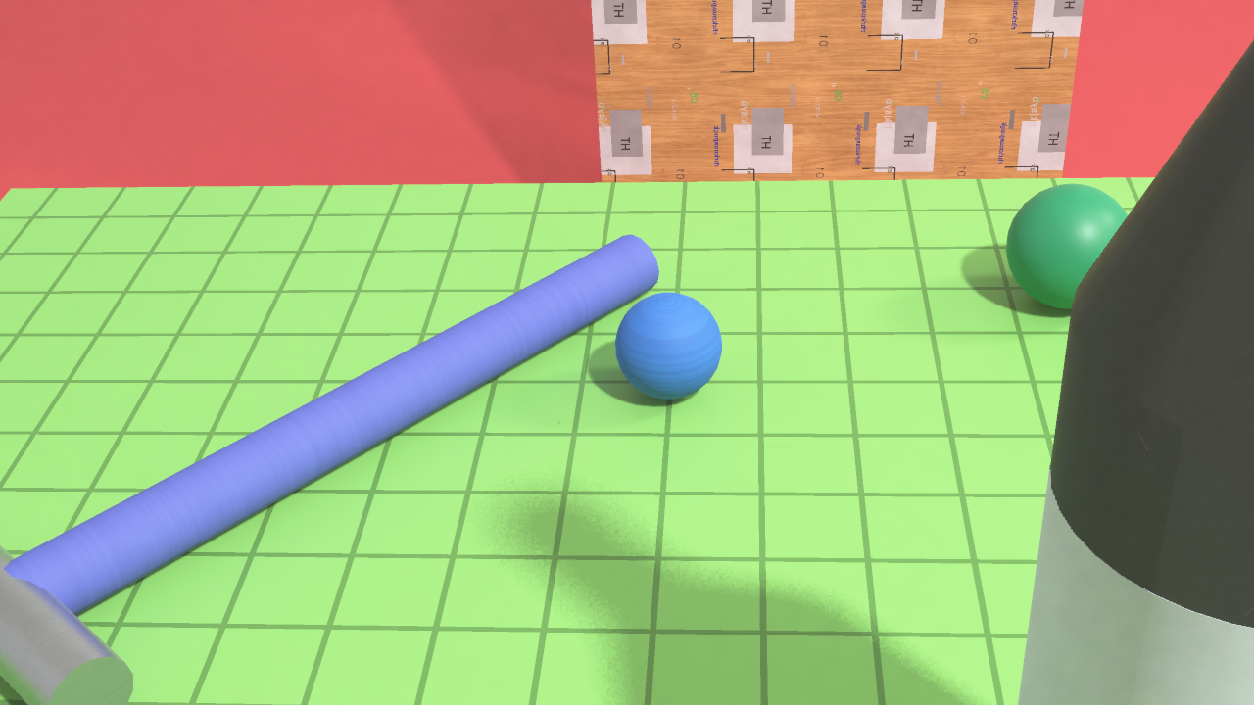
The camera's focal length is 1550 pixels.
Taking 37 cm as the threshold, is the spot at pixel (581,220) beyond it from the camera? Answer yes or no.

Yes.

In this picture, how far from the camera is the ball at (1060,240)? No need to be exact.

59 cm.

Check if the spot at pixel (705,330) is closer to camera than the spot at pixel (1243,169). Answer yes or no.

No.

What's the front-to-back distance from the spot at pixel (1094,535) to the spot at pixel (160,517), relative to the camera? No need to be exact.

23 cm.

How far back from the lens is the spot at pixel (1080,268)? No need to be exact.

59 cm.

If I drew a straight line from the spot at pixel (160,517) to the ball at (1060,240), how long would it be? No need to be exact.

34 cm.

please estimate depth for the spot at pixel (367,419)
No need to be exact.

55 cm.

